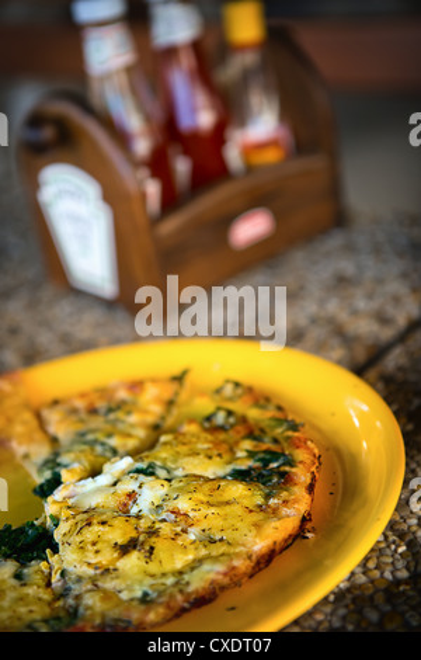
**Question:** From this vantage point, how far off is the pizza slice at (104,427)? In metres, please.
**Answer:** 0.703

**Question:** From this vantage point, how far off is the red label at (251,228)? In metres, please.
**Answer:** 0.917

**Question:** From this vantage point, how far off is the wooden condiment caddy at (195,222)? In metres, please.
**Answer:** 0.873

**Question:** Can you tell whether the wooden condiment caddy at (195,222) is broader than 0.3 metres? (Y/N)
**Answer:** N

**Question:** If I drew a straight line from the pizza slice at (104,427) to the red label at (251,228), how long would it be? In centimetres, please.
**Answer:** 26.9

